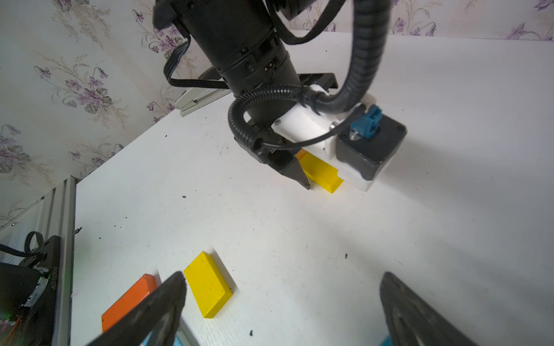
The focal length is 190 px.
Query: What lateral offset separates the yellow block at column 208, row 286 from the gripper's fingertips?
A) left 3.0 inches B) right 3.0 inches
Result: A)
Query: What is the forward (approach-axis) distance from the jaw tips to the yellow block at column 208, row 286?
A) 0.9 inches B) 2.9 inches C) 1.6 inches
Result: B)
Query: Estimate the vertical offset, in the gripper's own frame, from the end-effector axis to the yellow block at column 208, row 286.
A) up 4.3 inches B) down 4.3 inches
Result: B)
